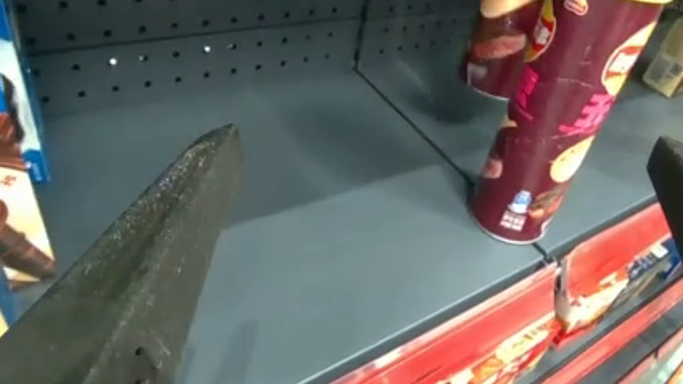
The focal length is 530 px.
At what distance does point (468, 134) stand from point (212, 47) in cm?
24.5

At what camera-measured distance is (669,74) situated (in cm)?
60.6

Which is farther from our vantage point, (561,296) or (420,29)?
(420,29)

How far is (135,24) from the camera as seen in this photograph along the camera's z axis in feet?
1.374

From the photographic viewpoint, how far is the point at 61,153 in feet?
1.336

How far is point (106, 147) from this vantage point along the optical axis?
0.418 metres

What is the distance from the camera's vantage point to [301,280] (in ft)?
1.149

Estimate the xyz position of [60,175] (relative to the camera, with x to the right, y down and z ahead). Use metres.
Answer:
(-0.194, -0.012, 0.391)

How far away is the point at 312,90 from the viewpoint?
51.7 cm

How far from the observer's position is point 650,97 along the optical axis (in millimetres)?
624

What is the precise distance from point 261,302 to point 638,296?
2.798ft

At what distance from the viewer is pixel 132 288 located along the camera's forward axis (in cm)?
8.1

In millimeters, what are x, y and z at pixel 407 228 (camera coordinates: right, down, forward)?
(51, 27, 397)

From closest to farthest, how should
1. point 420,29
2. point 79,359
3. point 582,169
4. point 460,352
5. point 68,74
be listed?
point 79,359 < point 460,352 < point 68,74 < point 582,169 < point 420,29

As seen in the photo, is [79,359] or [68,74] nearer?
[79,359]

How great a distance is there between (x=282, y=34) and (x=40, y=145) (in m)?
0.218

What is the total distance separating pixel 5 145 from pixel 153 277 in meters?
0.218

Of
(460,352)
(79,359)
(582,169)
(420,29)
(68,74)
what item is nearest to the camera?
(79,359)

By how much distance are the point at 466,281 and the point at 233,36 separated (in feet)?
0.937

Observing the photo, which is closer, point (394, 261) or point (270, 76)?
point (394, 261)

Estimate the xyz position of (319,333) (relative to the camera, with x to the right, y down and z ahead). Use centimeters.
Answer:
(-1.2, 8.4, 32.3)

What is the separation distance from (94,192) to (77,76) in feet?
0.331

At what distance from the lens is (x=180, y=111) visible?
1.517ft
